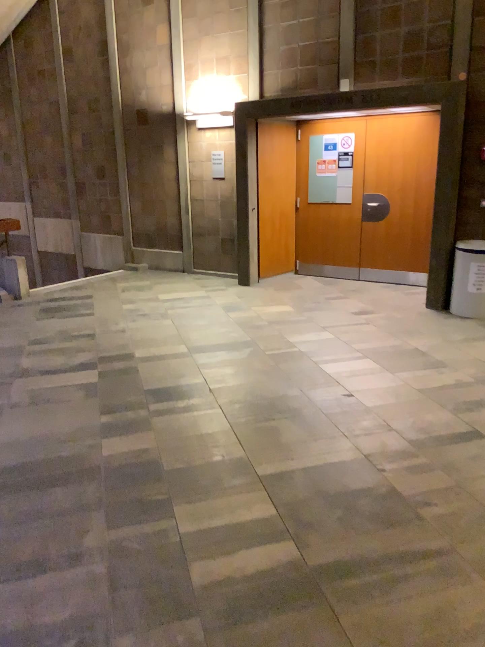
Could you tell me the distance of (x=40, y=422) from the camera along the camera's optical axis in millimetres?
3324

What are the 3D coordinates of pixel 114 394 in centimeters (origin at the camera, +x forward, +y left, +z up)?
(368, 88, -53)

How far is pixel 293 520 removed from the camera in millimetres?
2355

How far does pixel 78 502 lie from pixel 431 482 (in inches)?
66.5

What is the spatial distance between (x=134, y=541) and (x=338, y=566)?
2.76ft

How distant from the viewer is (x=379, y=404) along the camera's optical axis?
3475 mm

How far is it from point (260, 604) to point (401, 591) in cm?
52

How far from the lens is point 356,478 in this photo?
267 centimetres

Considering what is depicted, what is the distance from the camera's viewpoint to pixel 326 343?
15.3ft

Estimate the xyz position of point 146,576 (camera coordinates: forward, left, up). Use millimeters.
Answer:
(2045, 362, -990)

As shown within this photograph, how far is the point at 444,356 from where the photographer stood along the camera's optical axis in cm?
434

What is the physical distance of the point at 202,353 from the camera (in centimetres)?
440

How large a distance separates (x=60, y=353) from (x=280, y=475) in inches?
100

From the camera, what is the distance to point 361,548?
85.7 inches

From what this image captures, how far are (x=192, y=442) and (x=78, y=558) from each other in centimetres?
99

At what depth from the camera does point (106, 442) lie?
3.04 m

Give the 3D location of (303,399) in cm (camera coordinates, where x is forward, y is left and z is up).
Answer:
(356, -41, -55)

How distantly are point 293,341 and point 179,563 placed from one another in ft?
9.19
